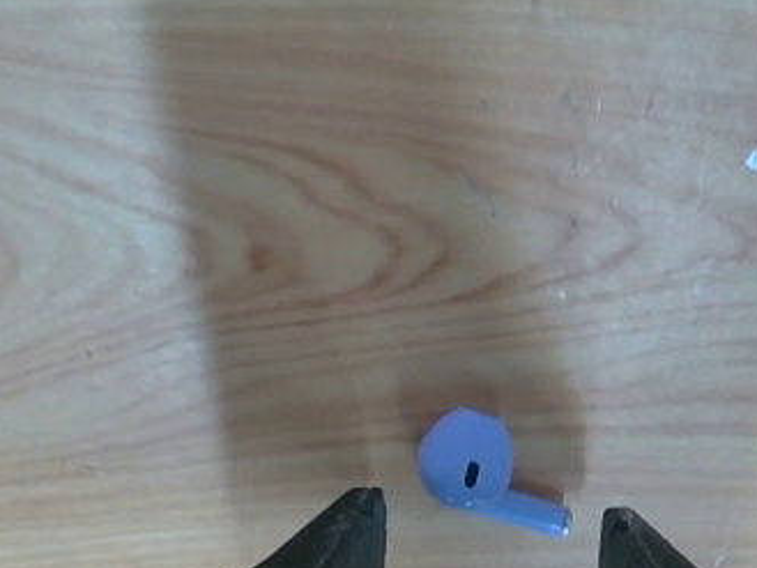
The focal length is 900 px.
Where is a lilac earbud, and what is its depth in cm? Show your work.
Position in the image: (468, 444)
Edge pixels: (486, 514), (510, 435)
Span in the image = √((510 - 486)² + (514 - 435)²) = 83 px
Physical span ≈ 1.4 cm
Depth = focal length · physical span / span in the image = 900 · 1.4 / 83 = 15.2 cm
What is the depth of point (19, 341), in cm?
13.3
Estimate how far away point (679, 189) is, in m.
0.135
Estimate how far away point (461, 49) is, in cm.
12.0
